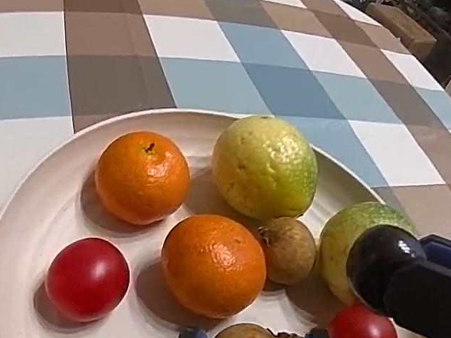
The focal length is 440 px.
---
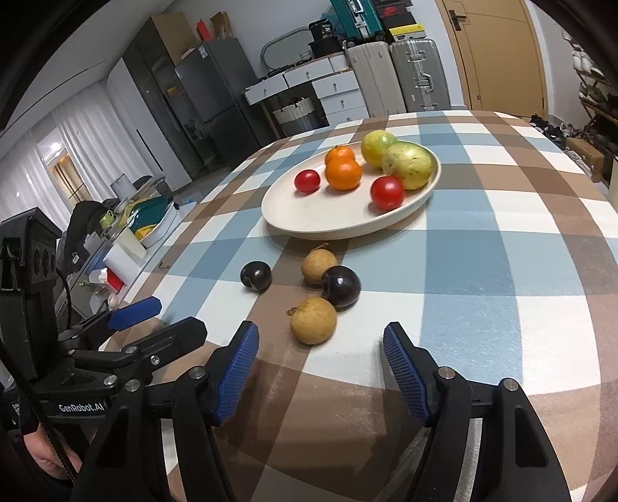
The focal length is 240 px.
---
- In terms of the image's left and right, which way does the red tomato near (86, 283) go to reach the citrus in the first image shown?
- right
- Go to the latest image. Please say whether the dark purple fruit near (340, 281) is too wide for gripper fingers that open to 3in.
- nope
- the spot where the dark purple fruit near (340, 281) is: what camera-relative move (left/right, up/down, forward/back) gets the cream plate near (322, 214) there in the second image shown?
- right by 0.4in, down by 2.6in, back by 3.8in
